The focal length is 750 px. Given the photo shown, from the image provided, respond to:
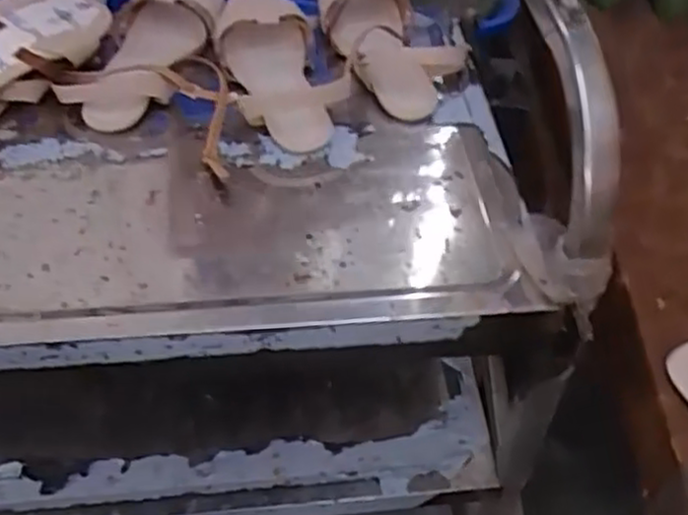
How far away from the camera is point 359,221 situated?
61.9 cm

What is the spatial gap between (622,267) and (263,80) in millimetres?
393

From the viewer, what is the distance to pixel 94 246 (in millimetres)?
584

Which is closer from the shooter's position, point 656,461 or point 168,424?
point 656,461

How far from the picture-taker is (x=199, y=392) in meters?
0.811

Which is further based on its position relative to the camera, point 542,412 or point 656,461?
point 542,412

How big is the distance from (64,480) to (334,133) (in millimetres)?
428

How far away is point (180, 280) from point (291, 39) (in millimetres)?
304

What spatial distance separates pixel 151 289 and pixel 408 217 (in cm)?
21.3

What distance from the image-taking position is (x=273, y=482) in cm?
73.5

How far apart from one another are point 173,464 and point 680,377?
484mm

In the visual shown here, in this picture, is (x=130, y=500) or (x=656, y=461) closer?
(x=656, y=461)

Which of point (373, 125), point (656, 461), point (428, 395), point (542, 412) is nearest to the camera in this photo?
point (656, 461)

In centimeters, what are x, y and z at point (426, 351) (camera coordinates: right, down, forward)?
(6.2, 7.1, 55.5)

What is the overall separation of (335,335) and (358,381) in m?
0.292

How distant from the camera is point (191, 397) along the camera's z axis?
2.663ft

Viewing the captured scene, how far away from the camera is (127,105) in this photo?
2.312 feet

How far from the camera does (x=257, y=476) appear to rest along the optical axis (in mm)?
740

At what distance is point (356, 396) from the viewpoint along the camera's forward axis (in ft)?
2.654

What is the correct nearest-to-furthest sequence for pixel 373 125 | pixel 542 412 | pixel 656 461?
pixel 656 461
pixel 542 412
pixel 373 125

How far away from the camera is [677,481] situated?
49.4 cm

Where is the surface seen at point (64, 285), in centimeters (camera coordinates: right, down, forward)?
(-20.3, 2.1, 55.8)

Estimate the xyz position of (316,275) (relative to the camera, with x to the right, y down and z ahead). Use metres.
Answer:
(-0.020, 0.014, 0.564)
